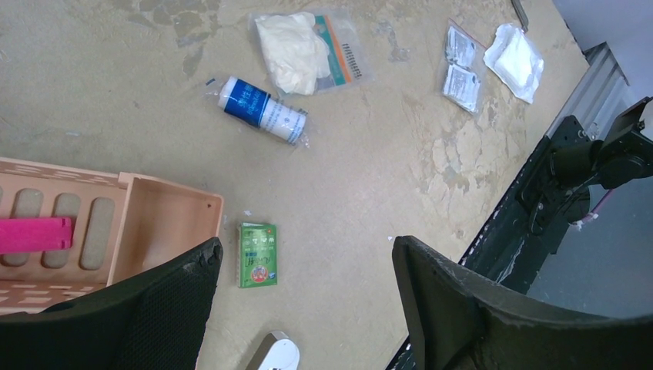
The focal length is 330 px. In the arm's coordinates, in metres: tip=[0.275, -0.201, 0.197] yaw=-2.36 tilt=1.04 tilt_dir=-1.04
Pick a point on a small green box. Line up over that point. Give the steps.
Small green box: pixel (257, 243)
Going straight down, the gripper lands at: (251, 241)
Error right in the picture ~ 0.006 m
Error up in the picture ~ -0.001 m
Picture right, in the arm's axes = (cos(yaw), sin(yaw)) = (cos(-2.36), sin(-2.36)) = (-0.710, -0.704)
Picture up, in the arm's axes = (-sin(yaw), cos(yaw)) = (0.704, -0.710)
Move = error right * picture right + error up * picture up = 0.006 * (-0.710, -0.704) + (-0.001) * (0.704, -0.710) = (-0.005, -0.004) m
New position = tip + move = (0.275, -0.201) + (-0.005, -0.004) = (0.270, -0.205) m
Length of the move = sqrt((-0.005)**2 + (-0.004)**2) = 0.006 m
Lined up already (within 0.02 m)? 0.006 < 0.02, so yes
